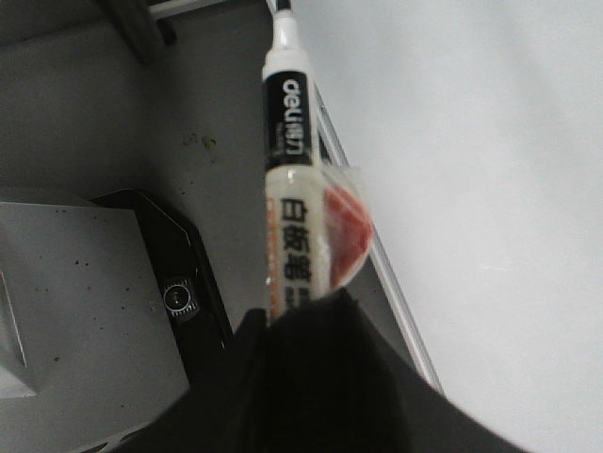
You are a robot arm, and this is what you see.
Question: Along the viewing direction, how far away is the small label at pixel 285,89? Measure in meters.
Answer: 0.123 m

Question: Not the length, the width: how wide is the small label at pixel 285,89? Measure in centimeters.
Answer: 1.1 cm

